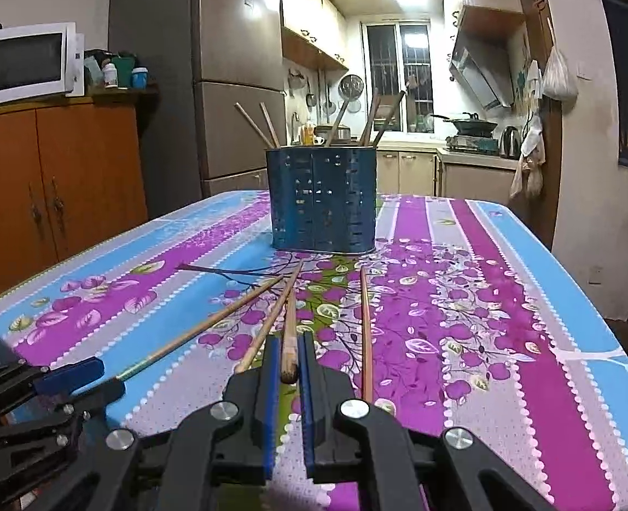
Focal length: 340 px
(1) How much more distant than the spot at pixel column 119, row 270 is the spot at pixel column 514, row 109 in m? Leave out the unit.
Solution: 1.44
(2) How much more distant than the spot at pixel column 139, row 194 is the spot at pixel column 275, row 4 in m? Leave out the unit.
Solution: 0.16
(3) How much more distant than the spot at pixel column 236, row 115 is the spot at pixel column 426, row 25 in m? Leave out the unit.
Solution: 1.81
(4) How far are the spot at pixel column 139, row 194 and the spot at pixel column 119, row 270 from each other in m? Leave out the unit.
Solution: 0.80
(5) The spot at pixel column 499, row 85 is how far from the spot at pixel column 236, row 115 in m? Leave out the unit.
Solution: 1.87
(6) Checking: how far is the spot at pixel column 499, row 85 from my camera right now in m? Leave out the unit.
Solution: 1.86
(7) distance the spot at pixel column 275, row 4 and the spot at pixel column 426, row 25
Give it in m. Leave out the unit.
Solution: 2.63
